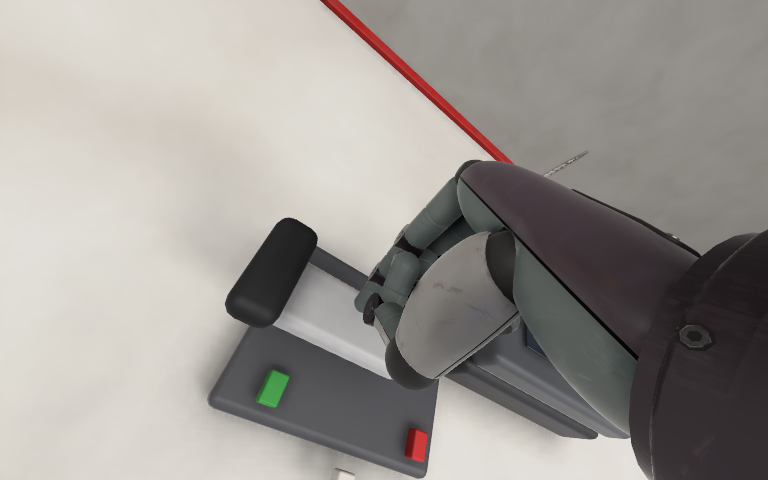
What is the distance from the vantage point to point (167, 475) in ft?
0.622

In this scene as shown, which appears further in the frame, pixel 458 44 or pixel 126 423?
pixel 458 44

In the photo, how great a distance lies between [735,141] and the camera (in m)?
2.165

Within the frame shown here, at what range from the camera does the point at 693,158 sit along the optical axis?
2329 mm

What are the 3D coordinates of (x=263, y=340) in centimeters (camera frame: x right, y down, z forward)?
(-9.9, 8.3, 23.2)

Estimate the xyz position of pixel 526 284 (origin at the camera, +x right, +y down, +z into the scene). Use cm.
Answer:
(3.5, 1.1, 6.9)

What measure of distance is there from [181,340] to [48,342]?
0.236 feet

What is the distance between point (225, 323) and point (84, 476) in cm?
11.1

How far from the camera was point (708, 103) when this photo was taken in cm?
203.4

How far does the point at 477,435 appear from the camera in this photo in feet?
1.119

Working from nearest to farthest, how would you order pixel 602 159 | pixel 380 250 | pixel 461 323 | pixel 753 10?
pixel 461 323, pixel 380 250, pixel 753 10, pixel 602 159

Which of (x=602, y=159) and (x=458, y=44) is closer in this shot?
(x=458, y=44)

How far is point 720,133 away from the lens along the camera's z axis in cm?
215.1

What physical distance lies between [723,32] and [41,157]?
3085 mm

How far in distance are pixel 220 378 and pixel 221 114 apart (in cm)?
28.1

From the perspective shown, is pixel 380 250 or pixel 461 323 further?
pixel 380 250

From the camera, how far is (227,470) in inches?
8.15

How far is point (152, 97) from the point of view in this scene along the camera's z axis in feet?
0.947

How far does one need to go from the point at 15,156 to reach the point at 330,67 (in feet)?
1.310

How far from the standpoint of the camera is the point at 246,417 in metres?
0.209

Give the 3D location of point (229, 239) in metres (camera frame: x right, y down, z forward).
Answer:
(-0.150, 0.000, 0.274)

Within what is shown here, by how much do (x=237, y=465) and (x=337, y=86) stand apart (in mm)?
497

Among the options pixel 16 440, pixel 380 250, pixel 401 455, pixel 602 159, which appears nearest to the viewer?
pixel 16 440
